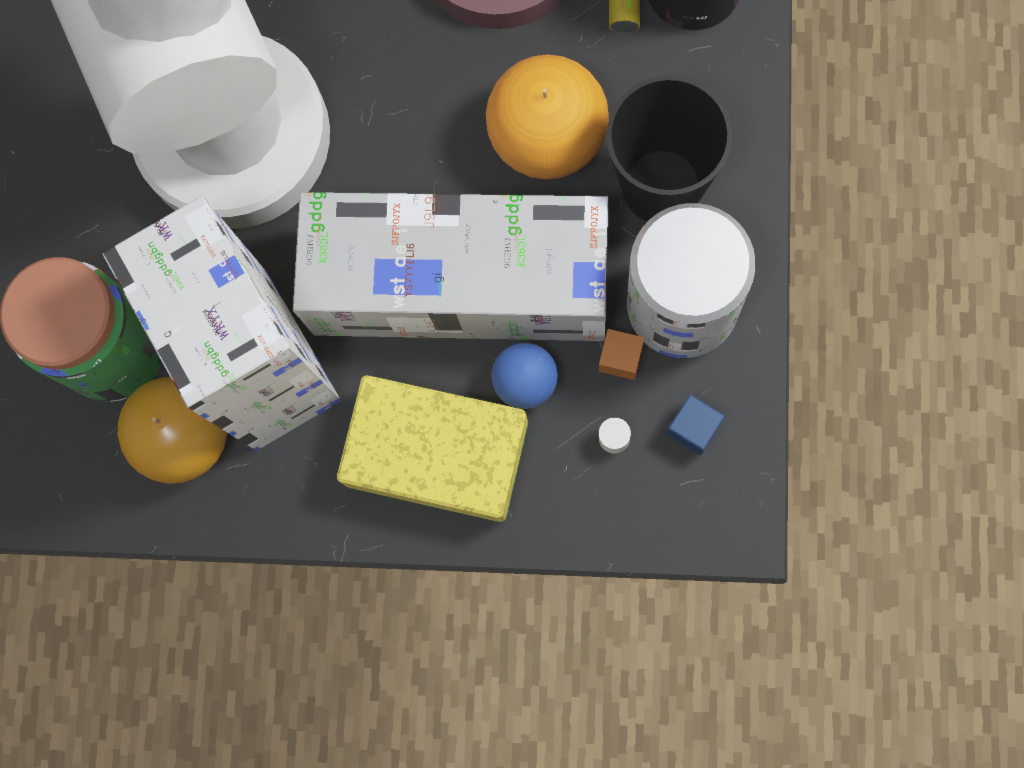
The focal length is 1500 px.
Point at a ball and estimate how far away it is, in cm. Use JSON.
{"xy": [524, 375], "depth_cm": 94.9}
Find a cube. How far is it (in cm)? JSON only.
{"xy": [695, 424], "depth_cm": 95.3}
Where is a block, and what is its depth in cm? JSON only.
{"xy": [621, 354], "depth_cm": 96.7}
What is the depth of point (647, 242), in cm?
89.1
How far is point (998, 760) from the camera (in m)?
1.73
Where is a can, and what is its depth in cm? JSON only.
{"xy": [688, 279], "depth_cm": 88.5}
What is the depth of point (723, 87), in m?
1.02
